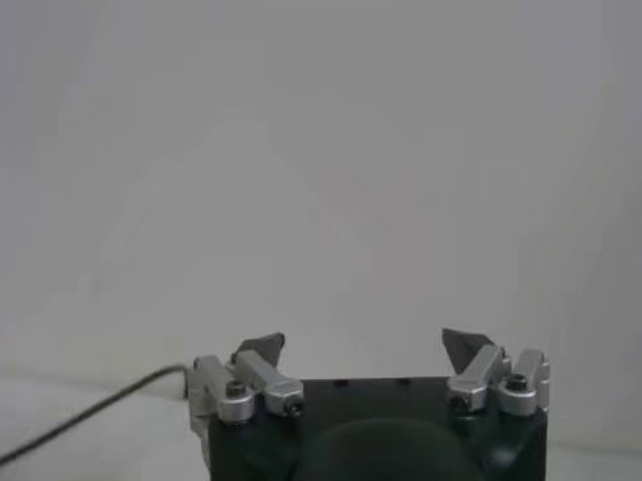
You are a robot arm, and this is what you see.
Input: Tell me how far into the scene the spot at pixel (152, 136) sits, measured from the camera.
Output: 444 millimeters
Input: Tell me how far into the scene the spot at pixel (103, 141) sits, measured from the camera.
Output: 459 millimeters
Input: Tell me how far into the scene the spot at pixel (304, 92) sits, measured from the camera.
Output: 398 millimeters
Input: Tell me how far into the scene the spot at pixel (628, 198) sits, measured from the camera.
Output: 350 millimeters
